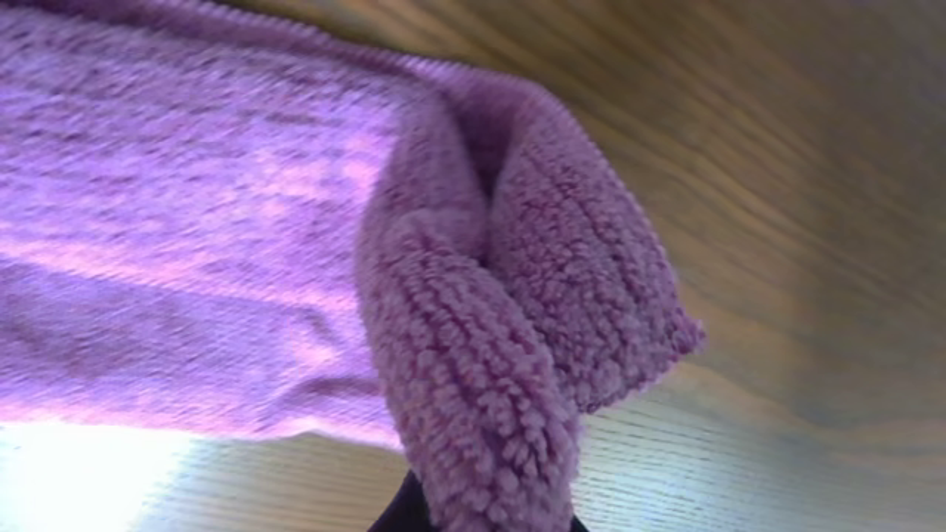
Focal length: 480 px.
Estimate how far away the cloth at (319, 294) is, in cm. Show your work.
Real size ≈ 12.4 cm
Edges: (285, 435), (380, 50)
Size in pixels = sqrt((380 - 285)^2 + (435 - 50)^2) = 397 px
Depth = focal length * real size / size in pixels = 480 * 12.4 / 397 = 15.0 cm
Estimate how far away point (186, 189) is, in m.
0.125
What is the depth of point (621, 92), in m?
0.148
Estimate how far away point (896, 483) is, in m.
0.274
